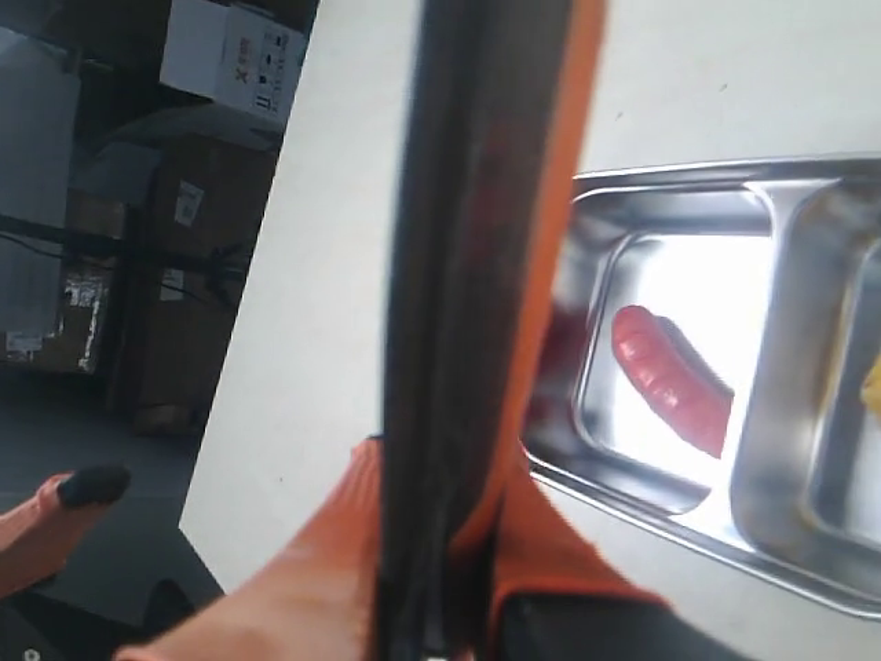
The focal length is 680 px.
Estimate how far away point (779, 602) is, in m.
0.29
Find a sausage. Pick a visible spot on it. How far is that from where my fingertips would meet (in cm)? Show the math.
Where the fingertips would meet: at (435, 481), depth ~ 12.0 cm
Sausage: at (690, 400), depth ~ 32.3 cm
Forward = object depth - fingertip depth = 32.3 - 12.0 = 20.3 cm
Right of the fingertips ~ 12.0 cm
Down from the fingertips ~ 1.5 cm
Total distance = sqrt(forward**2 + right**2 + down**2) = sqrt(20.3**2 + 12.0**2 + 1.5**2) = 23.6 cm
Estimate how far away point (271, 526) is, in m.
0.65
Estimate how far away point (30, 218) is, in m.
1.60
